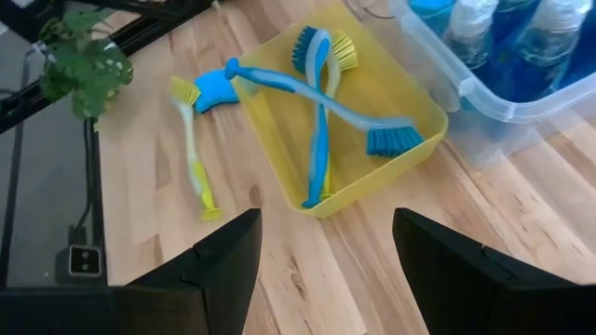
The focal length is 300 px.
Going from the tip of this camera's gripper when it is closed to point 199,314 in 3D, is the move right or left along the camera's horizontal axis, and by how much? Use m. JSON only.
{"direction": "left", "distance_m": 0.030}

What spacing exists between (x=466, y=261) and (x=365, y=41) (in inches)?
14.96

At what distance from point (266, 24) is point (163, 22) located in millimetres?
246

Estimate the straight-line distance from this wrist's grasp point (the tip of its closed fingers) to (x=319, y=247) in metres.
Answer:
0.262

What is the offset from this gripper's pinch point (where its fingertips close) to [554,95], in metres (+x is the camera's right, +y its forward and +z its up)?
(0.156, 0.090, 0.065)

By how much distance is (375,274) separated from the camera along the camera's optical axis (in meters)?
0.329

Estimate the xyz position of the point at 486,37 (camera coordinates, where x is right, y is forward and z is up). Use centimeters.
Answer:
(15.2, 25.0, 10.7)

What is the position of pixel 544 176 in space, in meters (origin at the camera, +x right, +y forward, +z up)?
(0.253, 0.316, -0.011)

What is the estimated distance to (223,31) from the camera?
57.8cm

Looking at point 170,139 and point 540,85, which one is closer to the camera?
point 540,85

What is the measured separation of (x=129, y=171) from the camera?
50.7cm

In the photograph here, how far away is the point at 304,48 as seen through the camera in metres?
0.420

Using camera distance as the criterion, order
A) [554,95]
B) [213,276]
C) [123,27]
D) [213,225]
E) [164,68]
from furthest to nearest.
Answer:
[123,27]
[164,68]
[213,225]
[554,95]
[213,276]

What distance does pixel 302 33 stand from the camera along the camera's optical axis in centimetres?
42.9

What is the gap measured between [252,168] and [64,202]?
0.357 meters

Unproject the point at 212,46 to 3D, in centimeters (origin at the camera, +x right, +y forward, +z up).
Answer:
(-17.2, 57.0, 22.7)

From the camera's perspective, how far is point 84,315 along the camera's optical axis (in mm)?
36

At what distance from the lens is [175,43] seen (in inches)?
24.08

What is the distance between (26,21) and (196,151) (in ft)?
1.297

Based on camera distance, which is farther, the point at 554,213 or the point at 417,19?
the point at 554,213

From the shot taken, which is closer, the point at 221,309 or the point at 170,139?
the point at 221,309

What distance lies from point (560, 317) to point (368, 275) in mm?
303

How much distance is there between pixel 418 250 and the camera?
8.8cm

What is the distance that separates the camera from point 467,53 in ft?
0.838

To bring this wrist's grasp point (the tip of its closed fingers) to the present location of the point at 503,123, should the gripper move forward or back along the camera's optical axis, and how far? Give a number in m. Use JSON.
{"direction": "forward", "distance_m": 0.104}

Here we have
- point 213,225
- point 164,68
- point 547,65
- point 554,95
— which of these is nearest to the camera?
point 554,95

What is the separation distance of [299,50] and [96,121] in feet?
1.438
